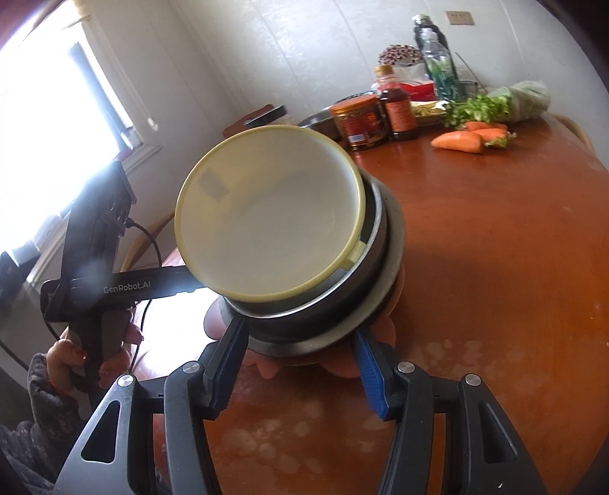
Pixel (390,230) has a depth from the camera of 11.7 centimeters.
From the look of it, the yellow bowl near (271,213) is 13.6 centimeters from the camera.
Between pixel (288,229) and the steel bowls near (342,304), the greater distance from the camera belongs to pixel (288,229).
